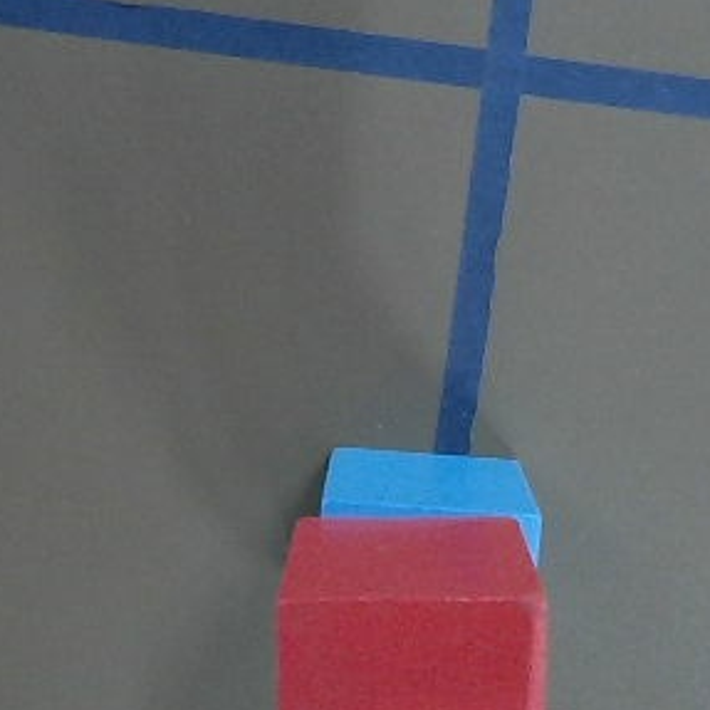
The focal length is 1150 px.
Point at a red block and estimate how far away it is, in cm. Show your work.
Pixel: (409, 619)
Edges: (281, 685), (545, 681)
Apparent span = sqrt((545 - 281)^2 + (685 - 681)^2) = 264 px
Physical span ≈ 5.0 cm
Depth = focal length * physical span / apparent span = 1150 * 5.0 / 264 = 21.8 cm
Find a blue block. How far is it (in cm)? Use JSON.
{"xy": [382, 483], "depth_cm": 28.0}
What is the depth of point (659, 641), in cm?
31.6
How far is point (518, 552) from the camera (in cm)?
23.7
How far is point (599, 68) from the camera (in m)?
0.29
